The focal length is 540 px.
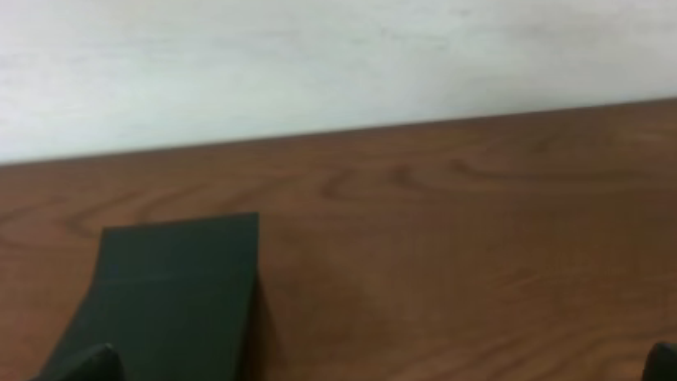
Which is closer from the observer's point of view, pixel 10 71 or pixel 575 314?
pixel 575 314

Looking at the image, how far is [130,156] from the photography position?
75.9cm

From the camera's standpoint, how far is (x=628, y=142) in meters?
0.669

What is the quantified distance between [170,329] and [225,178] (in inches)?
8.55

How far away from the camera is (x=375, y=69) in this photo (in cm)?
66.9

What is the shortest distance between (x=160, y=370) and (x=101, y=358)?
48.3 cm

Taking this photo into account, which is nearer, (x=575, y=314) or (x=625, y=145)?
(x=575, y=314)

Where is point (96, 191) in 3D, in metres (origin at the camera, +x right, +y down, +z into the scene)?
(-0.321, 0.001, 0.732)

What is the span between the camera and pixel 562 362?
1.771 ft

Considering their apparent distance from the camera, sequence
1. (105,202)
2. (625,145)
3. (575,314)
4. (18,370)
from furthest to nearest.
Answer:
(105,202) → (625,145) → (18,370) → (575,314)

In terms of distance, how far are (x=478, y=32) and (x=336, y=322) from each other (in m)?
0.377

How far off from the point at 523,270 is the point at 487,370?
0.123 meters

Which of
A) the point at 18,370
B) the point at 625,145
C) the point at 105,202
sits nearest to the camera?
the point at 18,370

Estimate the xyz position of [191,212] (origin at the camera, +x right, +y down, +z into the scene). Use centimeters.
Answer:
(-18.6, 2.8, 69.6)

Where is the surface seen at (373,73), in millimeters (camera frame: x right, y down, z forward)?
(46, -149, 674)

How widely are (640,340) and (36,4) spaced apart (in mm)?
740

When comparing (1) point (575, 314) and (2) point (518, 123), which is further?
(2) point (518, 123)

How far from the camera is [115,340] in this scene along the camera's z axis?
57.5 centimetres

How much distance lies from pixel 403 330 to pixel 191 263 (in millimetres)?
267

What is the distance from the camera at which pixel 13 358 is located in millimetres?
623

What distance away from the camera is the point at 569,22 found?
610mm

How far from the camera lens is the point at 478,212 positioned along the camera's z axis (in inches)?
25.31

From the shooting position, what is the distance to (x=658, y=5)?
590 millimetres
